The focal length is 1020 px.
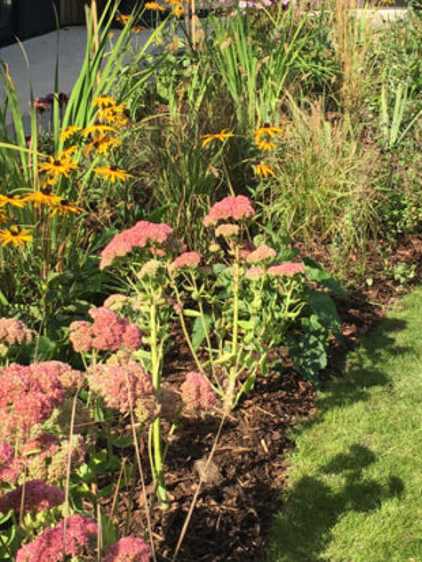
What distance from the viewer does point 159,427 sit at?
9.51 feet

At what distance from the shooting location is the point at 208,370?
337 centimetres

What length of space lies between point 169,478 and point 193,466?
136 millimetres

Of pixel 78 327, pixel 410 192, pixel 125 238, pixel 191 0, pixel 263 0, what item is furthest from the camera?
pixel 263 0

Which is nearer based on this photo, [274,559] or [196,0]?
[274,559]

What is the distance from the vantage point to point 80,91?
12.4 ft

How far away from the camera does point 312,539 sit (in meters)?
2.75

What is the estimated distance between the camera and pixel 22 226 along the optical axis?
3464mm

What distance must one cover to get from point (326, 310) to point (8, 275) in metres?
1.08

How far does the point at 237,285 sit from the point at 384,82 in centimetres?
266

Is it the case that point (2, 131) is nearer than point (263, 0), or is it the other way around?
point (2, 131)

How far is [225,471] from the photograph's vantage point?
294 cm

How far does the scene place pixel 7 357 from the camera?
272 cm

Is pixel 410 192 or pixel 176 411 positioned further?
pixel 410 192

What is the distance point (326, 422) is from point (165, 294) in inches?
29.1

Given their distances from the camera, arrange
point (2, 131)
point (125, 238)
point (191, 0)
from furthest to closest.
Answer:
point (191, 0), point (2, 131), point (125, 238)

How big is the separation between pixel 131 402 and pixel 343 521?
0.99 meters

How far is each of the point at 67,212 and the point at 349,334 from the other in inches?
46.4

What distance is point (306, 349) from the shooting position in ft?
11.3

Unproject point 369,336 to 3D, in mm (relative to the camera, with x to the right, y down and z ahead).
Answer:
(605, 210, 3907)

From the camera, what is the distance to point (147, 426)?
110 inches

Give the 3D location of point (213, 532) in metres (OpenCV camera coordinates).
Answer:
(0.01, 0.64, 2.70)

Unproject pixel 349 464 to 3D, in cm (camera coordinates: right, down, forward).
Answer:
(41, 54, 309)
